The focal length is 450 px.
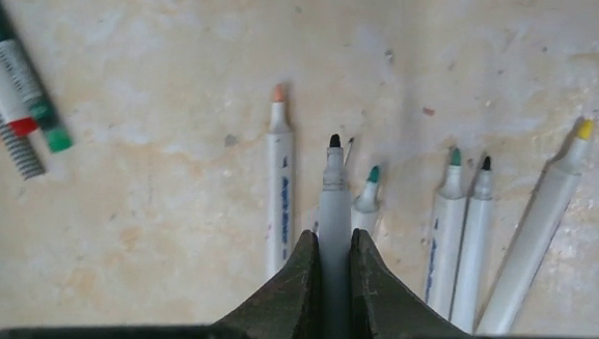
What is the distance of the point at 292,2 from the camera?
19.5 cm

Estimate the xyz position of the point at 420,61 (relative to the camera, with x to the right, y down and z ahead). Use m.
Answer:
(0.050, -0.045, 0.182)

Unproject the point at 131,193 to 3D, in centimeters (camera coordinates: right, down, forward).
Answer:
(-8.7, 1.3, 24.8)

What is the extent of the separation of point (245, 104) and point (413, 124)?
0.257 ft

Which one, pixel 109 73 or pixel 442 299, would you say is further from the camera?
pixel 109 73

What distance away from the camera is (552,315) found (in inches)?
7.30

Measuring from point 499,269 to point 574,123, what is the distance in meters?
0.070

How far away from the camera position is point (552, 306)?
0.606 ft

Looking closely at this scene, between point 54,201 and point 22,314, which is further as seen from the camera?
point 22,314

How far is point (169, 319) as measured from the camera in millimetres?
260

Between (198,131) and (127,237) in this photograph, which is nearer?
(198,131)

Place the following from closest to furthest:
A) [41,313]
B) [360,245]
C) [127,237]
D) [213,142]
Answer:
[360,245], [213,142], [127,237], [41,313]

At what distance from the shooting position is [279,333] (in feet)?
0.228

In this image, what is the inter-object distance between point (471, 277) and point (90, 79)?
209mm

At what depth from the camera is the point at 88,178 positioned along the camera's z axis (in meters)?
0.255

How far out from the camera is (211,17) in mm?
209

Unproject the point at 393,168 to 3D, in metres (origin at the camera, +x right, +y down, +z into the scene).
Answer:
(0.042, 0.000, 0.195)

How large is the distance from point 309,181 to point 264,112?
0.038 meters

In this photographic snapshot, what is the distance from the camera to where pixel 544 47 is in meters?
0.164

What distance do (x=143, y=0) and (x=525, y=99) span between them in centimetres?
17.6

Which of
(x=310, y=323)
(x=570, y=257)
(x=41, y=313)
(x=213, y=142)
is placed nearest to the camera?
(x=310, y=323)

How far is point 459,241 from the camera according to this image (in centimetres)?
19.3

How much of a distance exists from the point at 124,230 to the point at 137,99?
0.241 ft
